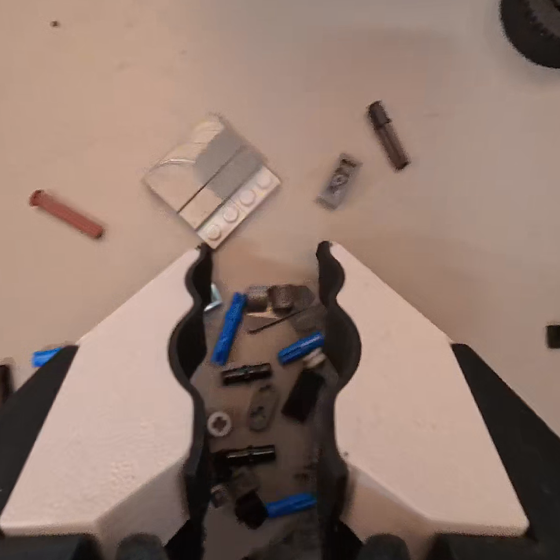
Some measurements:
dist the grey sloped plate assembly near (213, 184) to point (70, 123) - 5 centimeters
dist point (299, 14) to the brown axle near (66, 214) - 11 centimeters
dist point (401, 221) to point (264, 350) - 6 centimeters
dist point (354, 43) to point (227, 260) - 9 centimeters
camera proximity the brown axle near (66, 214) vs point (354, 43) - the brown axle near (66, 214)
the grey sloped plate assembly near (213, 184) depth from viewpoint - 16 centimeters
